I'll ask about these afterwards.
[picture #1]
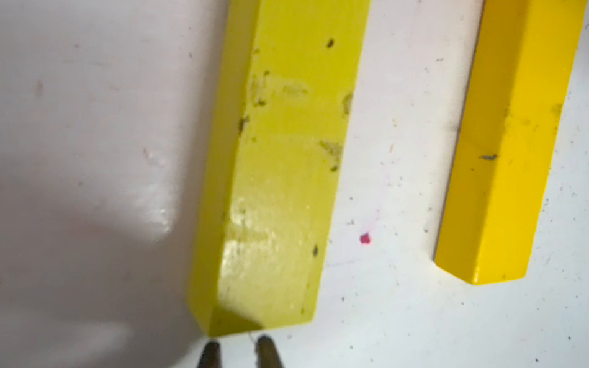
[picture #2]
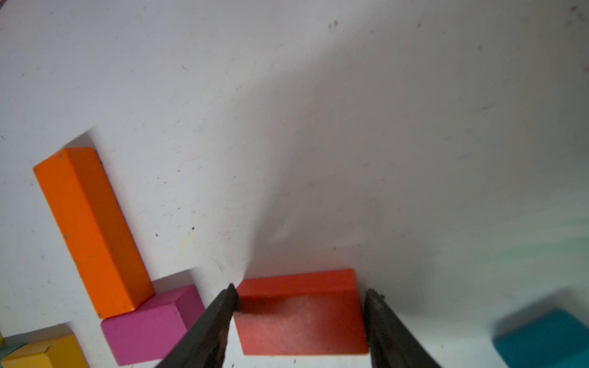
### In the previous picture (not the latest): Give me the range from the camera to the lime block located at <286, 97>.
Roughly 8.4 cm.

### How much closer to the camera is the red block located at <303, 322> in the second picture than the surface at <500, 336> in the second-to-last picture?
10.4 cm.

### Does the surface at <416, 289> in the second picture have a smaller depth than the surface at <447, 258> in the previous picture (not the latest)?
Yes.

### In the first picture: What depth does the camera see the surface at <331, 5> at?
Roughly 8.4 cm.

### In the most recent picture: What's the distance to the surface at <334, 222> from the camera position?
Roughly 9.6 cm.

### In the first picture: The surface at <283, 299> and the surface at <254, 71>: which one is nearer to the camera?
The surface at <254, 71>.

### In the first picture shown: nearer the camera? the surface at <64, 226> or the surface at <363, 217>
The surface at <64, 226>.

